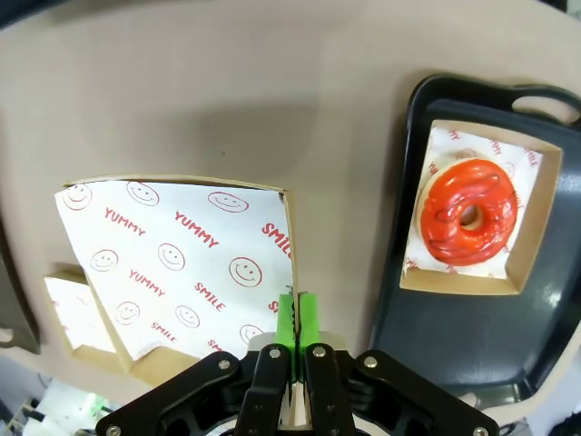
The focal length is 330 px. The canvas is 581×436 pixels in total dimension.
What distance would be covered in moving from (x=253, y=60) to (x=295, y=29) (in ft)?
0.140

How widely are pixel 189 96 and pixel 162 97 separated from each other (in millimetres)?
26

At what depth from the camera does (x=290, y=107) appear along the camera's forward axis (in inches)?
10.14

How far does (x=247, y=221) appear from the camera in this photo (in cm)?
13.2

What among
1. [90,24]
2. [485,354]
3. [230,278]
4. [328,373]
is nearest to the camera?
[328,373]

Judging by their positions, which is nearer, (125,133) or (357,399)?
(357,399)

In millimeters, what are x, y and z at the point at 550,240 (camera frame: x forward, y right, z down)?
(276, 278, 15)

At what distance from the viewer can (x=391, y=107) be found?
25.0cm

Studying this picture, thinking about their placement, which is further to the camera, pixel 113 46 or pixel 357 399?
pixel 113 46

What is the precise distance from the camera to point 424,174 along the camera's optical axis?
0.239 metres

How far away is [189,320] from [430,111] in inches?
8.88

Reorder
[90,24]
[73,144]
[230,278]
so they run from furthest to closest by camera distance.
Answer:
[73,144]
[90,24]
[230,278]

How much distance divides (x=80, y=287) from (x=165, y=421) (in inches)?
13.24

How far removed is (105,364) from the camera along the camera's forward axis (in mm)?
383

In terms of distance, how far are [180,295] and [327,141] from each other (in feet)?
0.570

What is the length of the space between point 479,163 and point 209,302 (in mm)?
219

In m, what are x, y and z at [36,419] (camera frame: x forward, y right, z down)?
(0.486, -0.579, 0.437)

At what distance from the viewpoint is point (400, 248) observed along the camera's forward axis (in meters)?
0.266

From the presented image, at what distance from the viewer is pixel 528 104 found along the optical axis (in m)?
0.226

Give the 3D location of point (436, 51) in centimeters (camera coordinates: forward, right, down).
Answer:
(22.7, 11.9, -14.5)

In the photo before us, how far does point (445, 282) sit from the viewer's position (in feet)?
0.909

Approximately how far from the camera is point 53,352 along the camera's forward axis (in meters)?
0.426

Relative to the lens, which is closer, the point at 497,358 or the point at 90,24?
the point at 90,24
